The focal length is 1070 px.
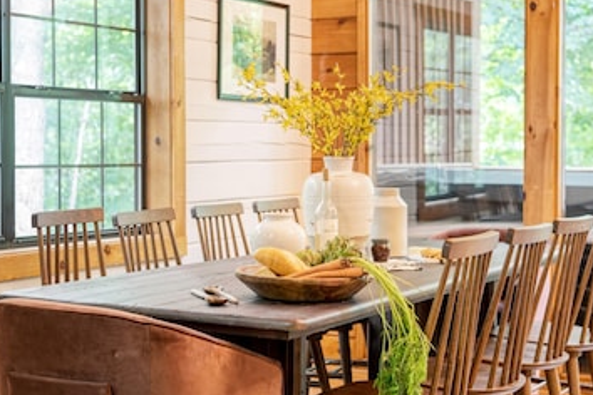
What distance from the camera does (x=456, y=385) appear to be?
3072 millimetres

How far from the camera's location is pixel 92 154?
183 inches

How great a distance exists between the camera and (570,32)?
5.27 metres

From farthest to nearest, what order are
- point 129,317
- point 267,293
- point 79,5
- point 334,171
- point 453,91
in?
point 453,91 > point 79,5 > point 334,171 > point 267,293 > point 129,317

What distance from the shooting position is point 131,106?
4858mm

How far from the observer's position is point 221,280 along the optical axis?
11.4 ft

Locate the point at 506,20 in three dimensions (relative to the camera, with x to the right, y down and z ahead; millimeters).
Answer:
(1063, -894, 5408)

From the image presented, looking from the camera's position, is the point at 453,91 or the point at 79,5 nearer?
the point at 79,5

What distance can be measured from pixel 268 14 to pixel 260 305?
9.54ft

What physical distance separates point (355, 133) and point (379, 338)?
714 mm

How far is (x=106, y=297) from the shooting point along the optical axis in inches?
121

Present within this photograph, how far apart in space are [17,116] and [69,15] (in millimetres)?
528

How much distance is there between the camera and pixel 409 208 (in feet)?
18.9

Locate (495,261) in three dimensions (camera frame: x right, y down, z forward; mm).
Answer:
(716, 232, 3899)

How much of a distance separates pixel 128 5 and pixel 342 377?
6.29 feet

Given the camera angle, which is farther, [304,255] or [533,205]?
[533,205]

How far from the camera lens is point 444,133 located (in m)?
5.59

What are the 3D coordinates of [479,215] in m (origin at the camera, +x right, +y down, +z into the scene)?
(0.94, 0.09, 5.52)

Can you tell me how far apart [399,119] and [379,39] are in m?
0.46

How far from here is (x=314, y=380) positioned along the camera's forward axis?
478 centimetres

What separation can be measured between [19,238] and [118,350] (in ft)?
6.41

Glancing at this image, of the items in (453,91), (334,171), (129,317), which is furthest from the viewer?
(453,91)
